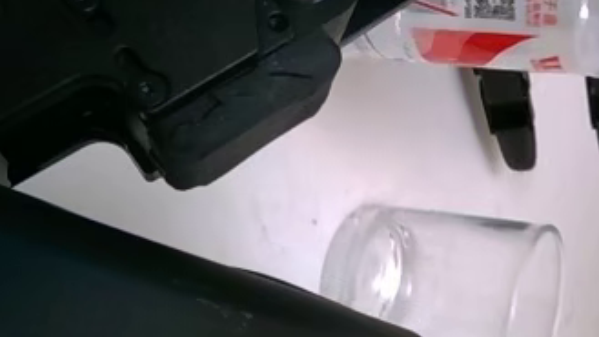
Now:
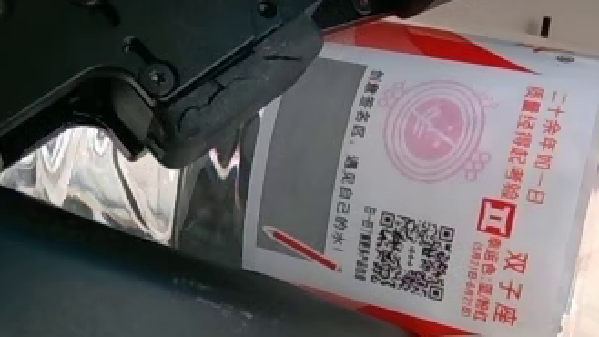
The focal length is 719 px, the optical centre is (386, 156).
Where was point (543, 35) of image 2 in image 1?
out of view
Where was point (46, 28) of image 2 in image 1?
on the gripper
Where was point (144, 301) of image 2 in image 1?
on the gripper
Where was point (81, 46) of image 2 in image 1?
on the gripper
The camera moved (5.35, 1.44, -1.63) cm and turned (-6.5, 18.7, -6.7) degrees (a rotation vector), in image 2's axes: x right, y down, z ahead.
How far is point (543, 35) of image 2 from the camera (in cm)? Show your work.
Match in image 1: out of view, so can't triangulate
Depth by eye ≈ 160.6 cm
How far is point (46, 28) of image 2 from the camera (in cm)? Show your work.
Match in image 1: it moves with the camera, so can't triangulate
Depth by eye ≈ 7.0 cm
